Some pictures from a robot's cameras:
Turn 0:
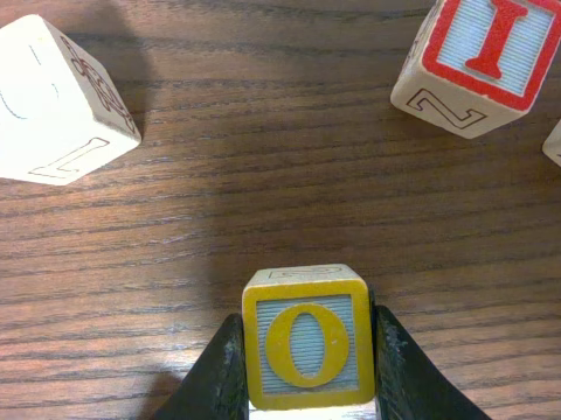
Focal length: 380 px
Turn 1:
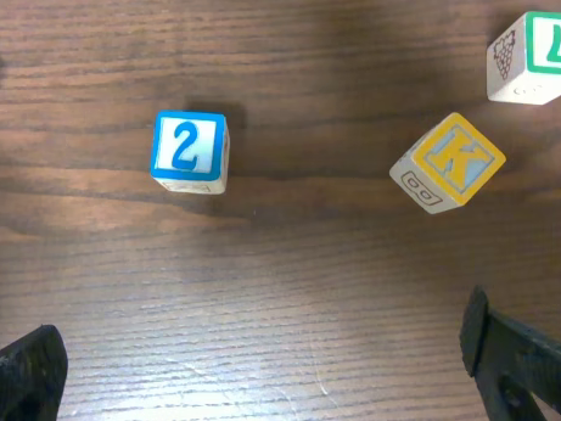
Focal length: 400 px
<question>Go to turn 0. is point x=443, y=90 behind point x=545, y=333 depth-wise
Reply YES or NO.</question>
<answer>NO</answer>
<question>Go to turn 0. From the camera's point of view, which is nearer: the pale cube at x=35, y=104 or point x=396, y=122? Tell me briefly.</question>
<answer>The closer one is the pale cube at x=35, y=104.</answer>
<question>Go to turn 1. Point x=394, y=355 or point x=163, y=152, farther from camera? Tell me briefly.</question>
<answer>Probably point x=394, y=355.</answer>
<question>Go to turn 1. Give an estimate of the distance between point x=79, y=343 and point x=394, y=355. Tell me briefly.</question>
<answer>14.8 cm</answer>
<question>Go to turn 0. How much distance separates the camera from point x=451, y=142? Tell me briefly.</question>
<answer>It's about 11.7 cm away.</answer>
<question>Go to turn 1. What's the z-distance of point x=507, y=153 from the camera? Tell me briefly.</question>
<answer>Maybe 20.6 cm.</answer>
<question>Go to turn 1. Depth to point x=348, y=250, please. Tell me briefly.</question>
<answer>Around 19.4 cm.</answer>
